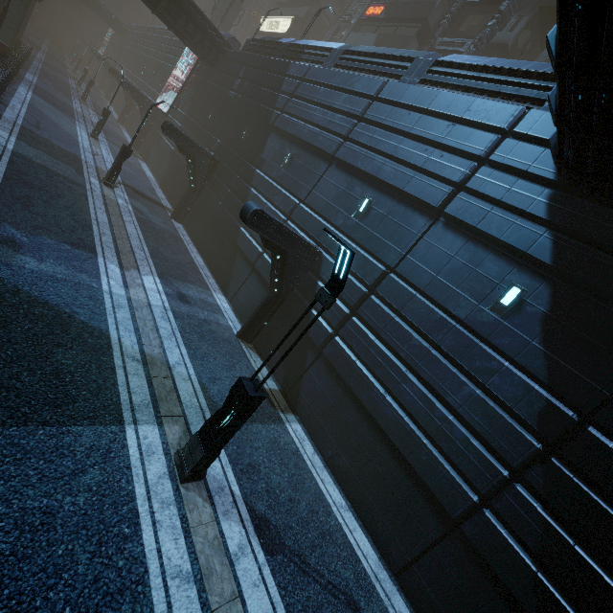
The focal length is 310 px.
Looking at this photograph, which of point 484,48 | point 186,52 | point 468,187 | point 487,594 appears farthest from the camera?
point 186,52

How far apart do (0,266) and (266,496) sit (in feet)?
28.4

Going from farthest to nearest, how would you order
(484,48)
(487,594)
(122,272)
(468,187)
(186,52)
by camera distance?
(186,52) → (484,48) → (122,272) → (468,187) → (487,594)

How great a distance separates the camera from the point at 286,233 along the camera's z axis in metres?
10.6

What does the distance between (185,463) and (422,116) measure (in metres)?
12.9

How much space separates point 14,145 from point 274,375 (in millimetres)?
15632

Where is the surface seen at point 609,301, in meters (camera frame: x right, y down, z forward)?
(6.61, -0.11, 6.68)

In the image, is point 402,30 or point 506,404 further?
point 402,30

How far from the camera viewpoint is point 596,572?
5684 mm

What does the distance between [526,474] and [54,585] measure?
8507 mm

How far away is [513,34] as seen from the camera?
2344 cm

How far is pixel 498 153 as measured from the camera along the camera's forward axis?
892 centimetres

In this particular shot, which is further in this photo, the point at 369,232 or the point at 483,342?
the point at 369,232

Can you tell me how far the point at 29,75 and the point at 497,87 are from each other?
125ft

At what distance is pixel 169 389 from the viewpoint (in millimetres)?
7969

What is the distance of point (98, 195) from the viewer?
15.4 metres

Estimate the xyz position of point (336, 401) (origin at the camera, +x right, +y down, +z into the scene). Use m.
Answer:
(1.00, 3.16, 10.16)

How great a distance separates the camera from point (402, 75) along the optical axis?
12.7 m

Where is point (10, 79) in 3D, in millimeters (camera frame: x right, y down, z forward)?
(-18120, -13846, 18734)

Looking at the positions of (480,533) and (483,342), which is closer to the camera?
(480,533)

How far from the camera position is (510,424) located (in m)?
7.04

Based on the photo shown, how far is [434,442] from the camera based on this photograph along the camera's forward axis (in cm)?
795

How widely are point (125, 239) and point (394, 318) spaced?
38.5ft
